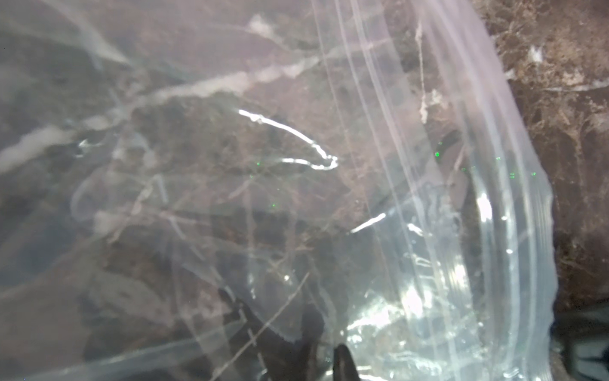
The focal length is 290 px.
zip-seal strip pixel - <502, 164>
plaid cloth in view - NO.
